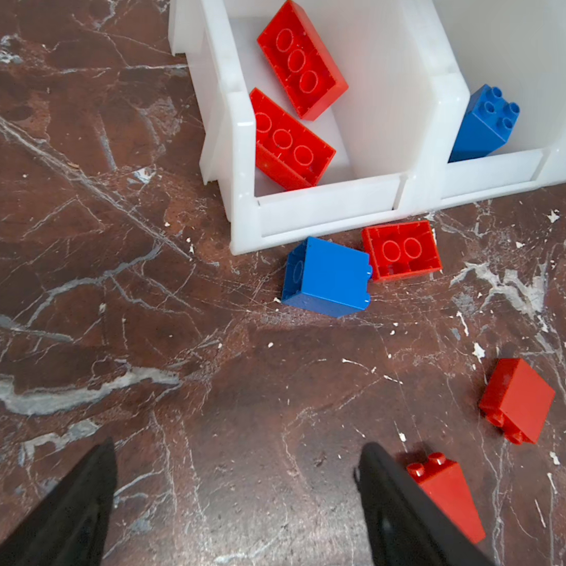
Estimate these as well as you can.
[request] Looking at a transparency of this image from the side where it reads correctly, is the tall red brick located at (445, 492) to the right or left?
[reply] right
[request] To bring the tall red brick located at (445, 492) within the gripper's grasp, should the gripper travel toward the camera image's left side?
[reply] no
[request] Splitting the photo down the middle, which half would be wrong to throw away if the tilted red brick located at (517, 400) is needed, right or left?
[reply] right
